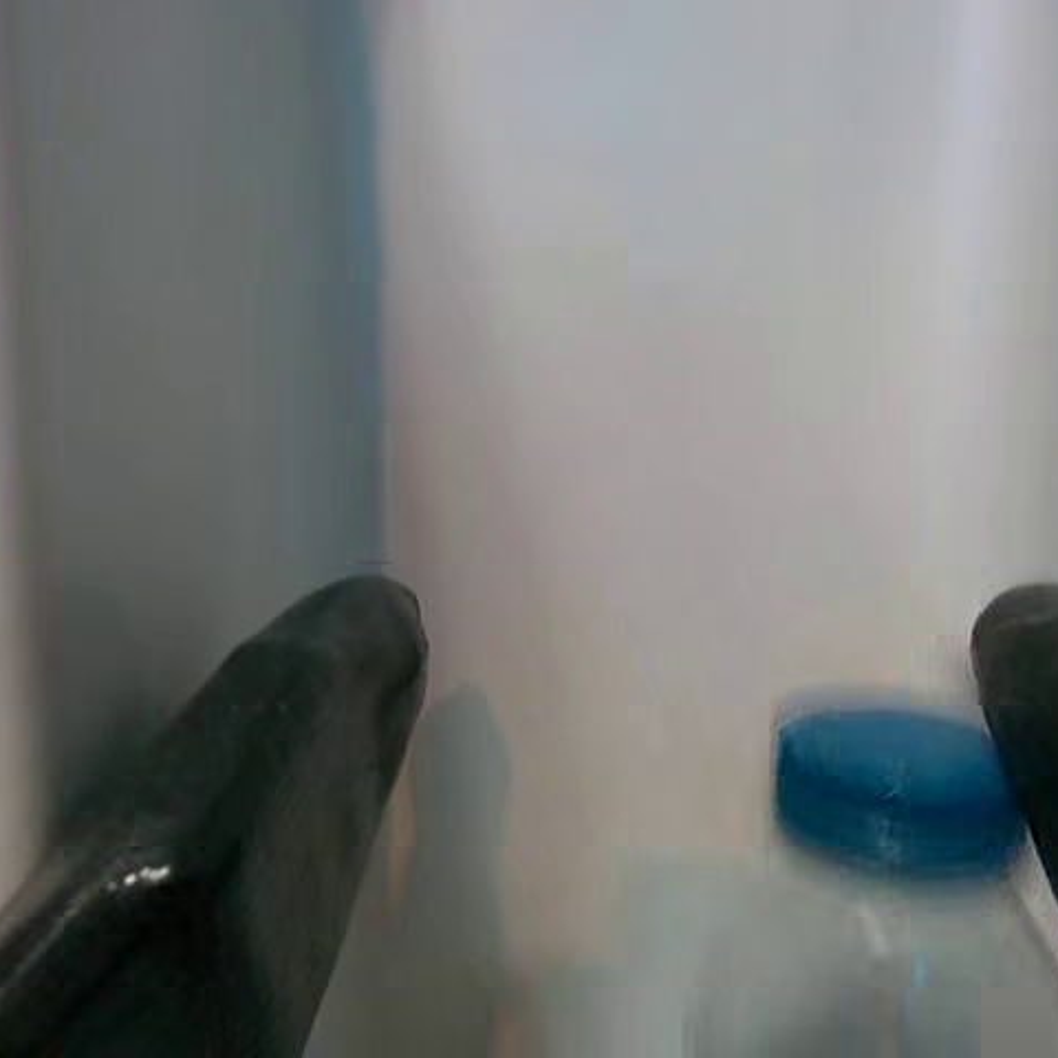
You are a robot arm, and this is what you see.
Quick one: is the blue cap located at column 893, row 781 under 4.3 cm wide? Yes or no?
yes
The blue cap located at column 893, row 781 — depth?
It's roughly 8.9 cm from the lens.
